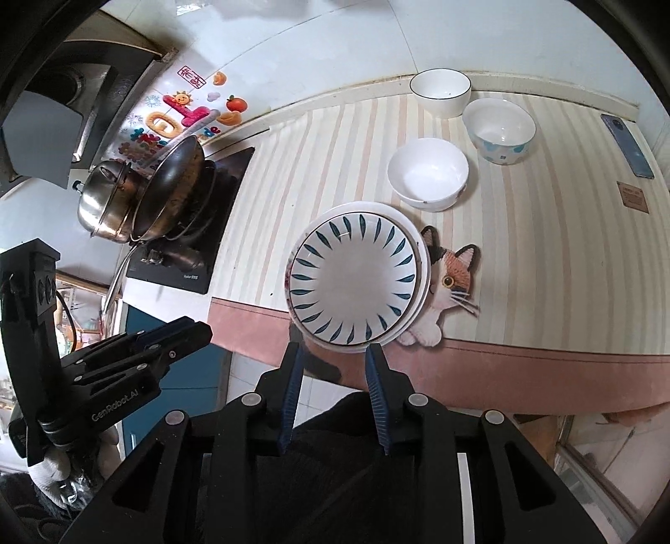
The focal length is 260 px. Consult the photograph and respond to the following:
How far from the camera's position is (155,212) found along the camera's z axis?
605mm

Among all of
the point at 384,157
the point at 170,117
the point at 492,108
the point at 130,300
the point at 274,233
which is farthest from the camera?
the point at 130,300

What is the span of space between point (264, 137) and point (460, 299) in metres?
0.61

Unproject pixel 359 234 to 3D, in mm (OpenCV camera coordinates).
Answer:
(37, -68, 360)

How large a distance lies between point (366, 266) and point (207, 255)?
0.41 metres

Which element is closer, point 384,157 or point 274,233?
point 384,157

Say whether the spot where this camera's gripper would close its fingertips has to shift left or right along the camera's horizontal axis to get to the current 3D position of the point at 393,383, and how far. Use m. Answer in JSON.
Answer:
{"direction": "right", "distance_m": 0.021}

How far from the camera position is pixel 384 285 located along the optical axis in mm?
330

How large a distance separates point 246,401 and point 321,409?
1.23 m

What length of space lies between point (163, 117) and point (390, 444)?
916 millimetres

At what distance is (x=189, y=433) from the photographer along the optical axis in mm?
60

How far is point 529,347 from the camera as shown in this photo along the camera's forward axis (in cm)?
24.6

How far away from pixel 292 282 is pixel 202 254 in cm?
34.4

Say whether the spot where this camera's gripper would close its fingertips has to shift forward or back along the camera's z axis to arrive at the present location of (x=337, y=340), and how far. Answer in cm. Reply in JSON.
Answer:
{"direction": "forward", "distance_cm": 20.4}

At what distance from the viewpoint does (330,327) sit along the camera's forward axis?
346 mm

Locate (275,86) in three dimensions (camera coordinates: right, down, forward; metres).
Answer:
(-0.135, -0.461, 0.468)

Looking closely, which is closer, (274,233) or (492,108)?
(492,108)

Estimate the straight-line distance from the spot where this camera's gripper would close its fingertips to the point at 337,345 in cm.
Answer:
20.6

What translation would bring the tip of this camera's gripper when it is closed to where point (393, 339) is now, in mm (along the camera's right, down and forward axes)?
(74, 33, 181)

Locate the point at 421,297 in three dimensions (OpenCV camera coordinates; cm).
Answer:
(10.5, 1.7, 29.6)

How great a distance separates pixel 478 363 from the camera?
0.27m

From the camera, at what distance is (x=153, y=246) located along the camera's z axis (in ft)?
2.32

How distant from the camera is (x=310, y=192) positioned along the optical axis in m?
0.46

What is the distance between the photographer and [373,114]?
0.44 m

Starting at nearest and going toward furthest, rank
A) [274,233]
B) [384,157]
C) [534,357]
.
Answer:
[534,357] < [384,157] < [274,233]

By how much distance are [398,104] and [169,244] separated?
2.415 ft

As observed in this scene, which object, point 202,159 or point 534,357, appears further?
point 202,159
